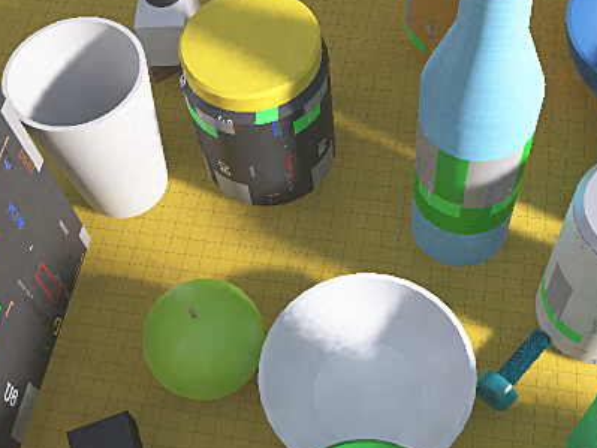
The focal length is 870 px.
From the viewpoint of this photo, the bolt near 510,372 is 475 mm away.
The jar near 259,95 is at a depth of 463 mm.
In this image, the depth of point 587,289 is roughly 423 mm.
